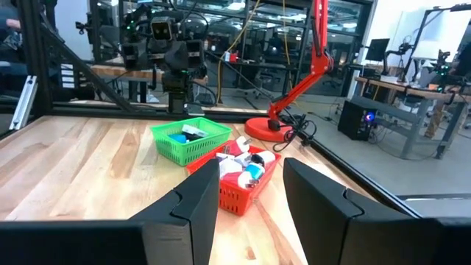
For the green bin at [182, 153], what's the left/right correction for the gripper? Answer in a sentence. The lateral move that lines the hand up with the green bin is 116mm left.
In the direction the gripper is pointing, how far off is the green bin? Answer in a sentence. To be level with the green bin, the gripper must still advance 333mm.
